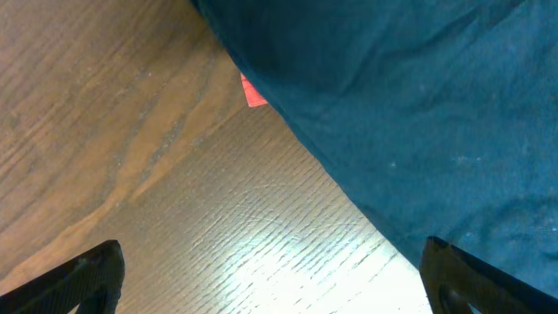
Question: Between the navy garment at x=421, y=100 and the point at x=261, y=184, how far is it? Round it.
Answer: about 12 cm

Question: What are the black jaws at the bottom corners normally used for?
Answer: Gripping and picking up objects

Question: how far away is the navy garment at x=421, y=100 from the camera in this shot
Round it.
Answer: about 21 cm

Question: What's the camera's distance to the point at x=360, y=242? Round it.
Answer: about 23 cm

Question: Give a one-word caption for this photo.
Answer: Fabric

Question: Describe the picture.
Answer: A dark blue cloth lies over part of a wood-grain surface, with a small bit of something red poking out from under its edge and black gripper tips at the bottom corners.

Question: Work out how far the point at x=261, y=184 is from the camera's viewpoint. Round it.
Answer: about 22 cm

